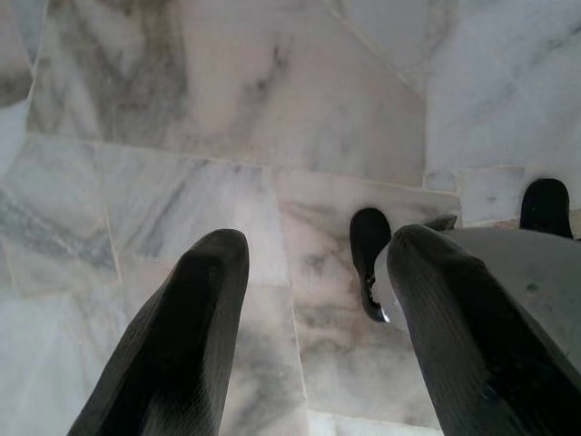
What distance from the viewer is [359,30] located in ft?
2.129

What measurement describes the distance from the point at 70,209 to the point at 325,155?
0.508 m

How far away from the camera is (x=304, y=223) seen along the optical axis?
0.683 meters

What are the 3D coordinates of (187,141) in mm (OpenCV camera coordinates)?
(-201, -146, 690)

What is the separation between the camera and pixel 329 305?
0.691m

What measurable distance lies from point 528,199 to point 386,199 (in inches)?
9.62

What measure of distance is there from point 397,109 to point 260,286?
0.408 m

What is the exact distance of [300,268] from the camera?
0.690 m

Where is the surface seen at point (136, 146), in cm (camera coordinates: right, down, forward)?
(-30.1, -13.8, 69.9)

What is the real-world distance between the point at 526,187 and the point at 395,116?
26.2cm

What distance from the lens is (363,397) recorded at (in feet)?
2.300

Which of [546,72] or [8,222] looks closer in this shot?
[546,72]

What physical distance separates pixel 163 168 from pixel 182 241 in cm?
14.2

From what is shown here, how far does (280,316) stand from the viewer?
27.57 inches

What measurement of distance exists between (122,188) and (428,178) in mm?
572

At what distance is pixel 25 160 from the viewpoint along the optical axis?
28.36 inches

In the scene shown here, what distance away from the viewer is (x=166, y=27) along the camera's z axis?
26.74 inches

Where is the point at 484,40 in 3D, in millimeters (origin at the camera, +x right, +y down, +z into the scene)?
(329, -311, 636)

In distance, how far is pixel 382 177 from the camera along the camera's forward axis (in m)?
0.664
